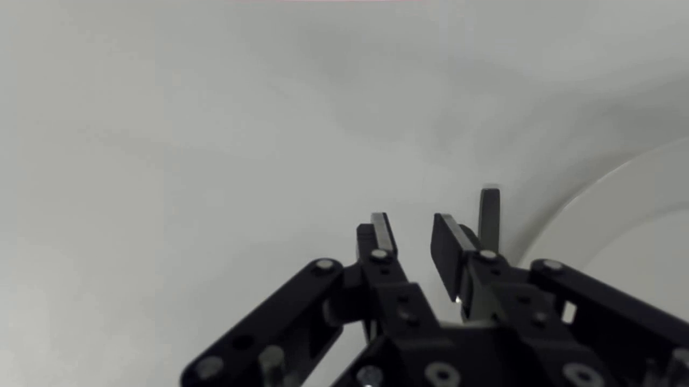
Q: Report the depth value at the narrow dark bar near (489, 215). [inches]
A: around 8.6 inches
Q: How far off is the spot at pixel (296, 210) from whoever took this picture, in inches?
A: around 8.5 inches
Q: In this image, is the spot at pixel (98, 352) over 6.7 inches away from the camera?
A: yep
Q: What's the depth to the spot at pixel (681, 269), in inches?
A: around 8.9 inches
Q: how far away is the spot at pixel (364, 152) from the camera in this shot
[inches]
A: around 8.4 inches
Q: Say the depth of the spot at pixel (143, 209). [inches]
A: around 8.5 inches
